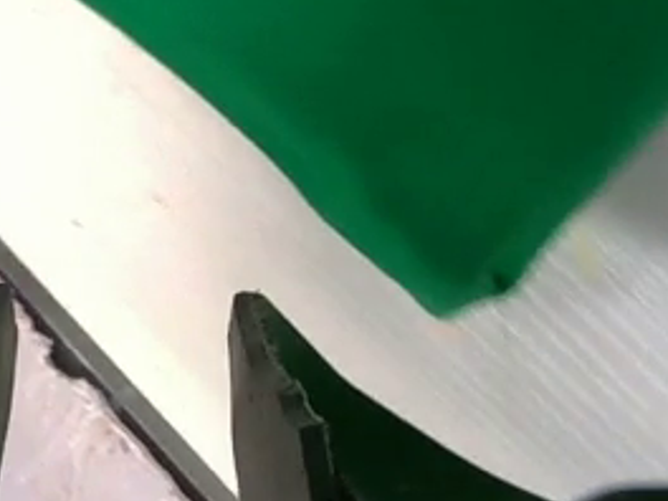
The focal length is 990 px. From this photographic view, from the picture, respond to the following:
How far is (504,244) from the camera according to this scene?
15.6cm

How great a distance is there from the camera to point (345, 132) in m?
0.168

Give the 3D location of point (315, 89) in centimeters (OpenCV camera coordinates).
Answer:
(-0.4, -2.7, 17.0)

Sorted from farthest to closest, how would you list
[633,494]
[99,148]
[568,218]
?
[99,148] > [568,218] > [633,494]

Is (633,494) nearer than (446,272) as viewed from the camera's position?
Yes

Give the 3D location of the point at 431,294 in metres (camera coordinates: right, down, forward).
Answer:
(0.015, 0.007, 0.169)

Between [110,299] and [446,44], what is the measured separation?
151mm

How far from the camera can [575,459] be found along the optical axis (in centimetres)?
19.9

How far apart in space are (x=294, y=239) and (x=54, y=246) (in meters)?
0.093

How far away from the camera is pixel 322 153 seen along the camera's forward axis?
0.174 meters

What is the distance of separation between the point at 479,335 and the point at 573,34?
7.4 centimetres

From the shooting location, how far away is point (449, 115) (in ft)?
0.505

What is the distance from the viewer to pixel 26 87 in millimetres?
248

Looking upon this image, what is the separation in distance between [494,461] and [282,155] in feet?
0.256

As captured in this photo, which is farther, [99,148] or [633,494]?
[99,148]

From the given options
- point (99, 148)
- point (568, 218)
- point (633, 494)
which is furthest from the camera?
point (99, 148)

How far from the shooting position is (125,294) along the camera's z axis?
0.265 meters

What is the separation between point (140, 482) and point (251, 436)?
18.2cm

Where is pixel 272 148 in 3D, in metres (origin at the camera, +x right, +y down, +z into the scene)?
(-0.012, -0.019, 0.186)

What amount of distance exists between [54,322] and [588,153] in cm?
19.7

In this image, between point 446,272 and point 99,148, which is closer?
point 446,272

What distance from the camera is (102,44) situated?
222 mm

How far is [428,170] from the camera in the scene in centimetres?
15.9
